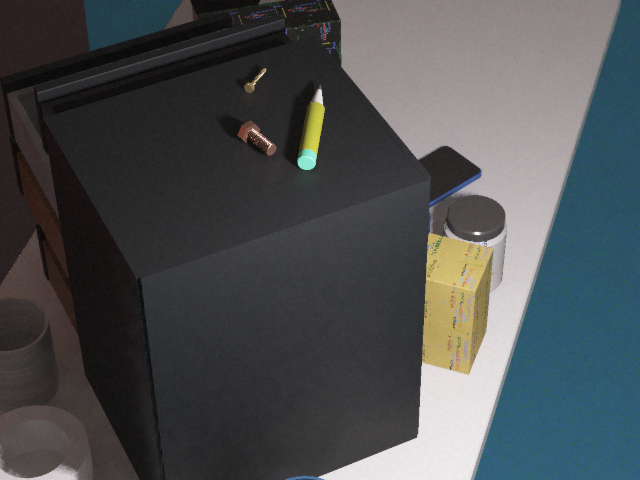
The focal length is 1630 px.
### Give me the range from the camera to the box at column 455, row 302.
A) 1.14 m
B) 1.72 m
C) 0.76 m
B)

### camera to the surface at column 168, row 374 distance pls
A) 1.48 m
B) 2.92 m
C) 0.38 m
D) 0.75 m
A)

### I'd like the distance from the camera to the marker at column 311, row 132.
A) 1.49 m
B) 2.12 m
A)

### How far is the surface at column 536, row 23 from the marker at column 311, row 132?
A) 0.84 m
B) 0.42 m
A)

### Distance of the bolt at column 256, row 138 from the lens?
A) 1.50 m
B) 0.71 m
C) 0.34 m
A)

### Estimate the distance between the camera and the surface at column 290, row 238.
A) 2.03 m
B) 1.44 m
B)

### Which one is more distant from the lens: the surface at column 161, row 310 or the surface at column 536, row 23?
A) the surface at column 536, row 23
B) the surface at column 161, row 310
A)

